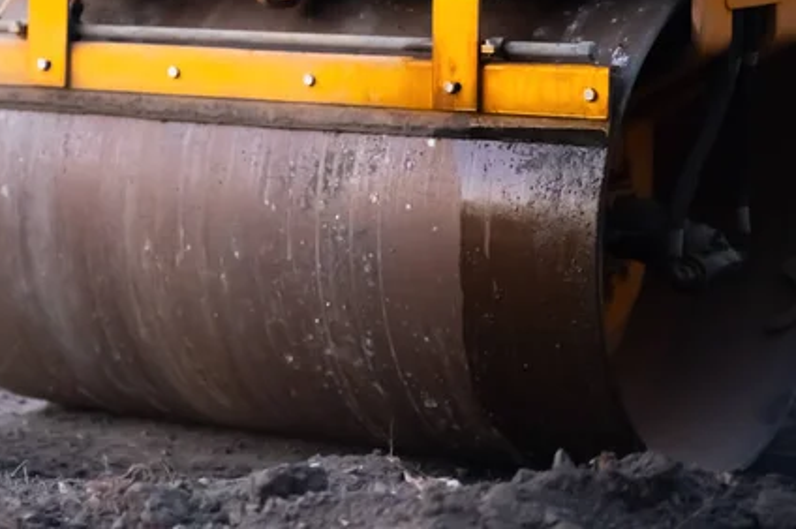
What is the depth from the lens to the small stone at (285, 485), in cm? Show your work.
Edges: (252, 489), (327, 473)
Physical size across the view ~ 12.4 cm
Size in the image = sqrt((327 - 252)**2 + (489 - 473)**2) = 77 px
Focal length ~ 3110 px
Distance = focal length * physical size / size in the image = 3110 * 12.4 / 77 = 500.8 cm
